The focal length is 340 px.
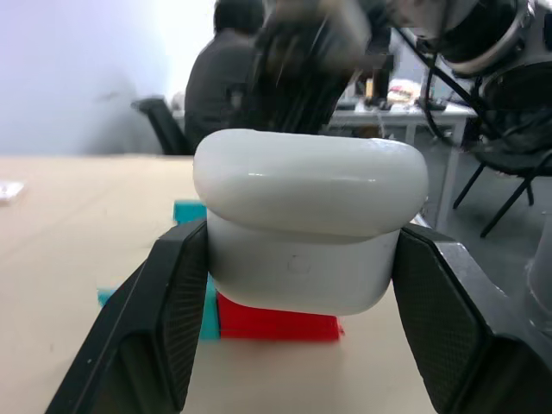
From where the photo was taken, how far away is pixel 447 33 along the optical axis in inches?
9.91

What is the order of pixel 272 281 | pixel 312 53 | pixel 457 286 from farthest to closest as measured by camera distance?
pixel 312 53, pixel 272 281, pixel 457 286

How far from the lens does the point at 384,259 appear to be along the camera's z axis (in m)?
0.087

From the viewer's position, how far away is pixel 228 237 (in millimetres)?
86

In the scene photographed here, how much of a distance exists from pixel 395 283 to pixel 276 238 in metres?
0.037

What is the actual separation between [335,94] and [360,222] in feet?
0.386

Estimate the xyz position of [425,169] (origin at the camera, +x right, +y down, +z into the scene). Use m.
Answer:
(0.035, -0.009, 0.078)

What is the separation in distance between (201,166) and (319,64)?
0.108 meters

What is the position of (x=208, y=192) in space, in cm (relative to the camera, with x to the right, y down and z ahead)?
(-1.5, -0.3, 7.8)

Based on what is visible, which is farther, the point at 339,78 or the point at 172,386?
the point at 339,78

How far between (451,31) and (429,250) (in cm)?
24.7

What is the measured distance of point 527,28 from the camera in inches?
9.92

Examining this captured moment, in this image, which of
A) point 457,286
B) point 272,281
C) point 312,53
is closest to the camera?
point 457,286

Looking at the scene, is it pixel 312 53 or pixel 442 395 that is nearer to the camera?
pixel 442 395

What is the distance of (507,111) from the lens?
0.944ft

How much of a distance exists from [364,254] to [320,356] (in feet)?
0.486

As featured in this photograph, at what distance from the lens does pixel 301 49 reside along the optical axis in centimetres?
16.0

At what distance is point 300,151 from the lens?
7.6 cm

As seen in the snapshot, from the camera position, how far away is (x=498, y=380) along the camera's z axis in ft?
0.197

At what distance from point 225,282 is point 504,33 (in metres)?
0.287

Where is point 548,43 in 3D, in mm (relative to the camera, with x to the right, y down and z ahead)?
(206, -124, 252)

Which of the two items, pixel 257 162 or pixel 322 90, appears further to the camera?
pixel 322 90

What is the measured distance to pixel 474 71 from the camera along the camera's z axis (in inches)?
10.72
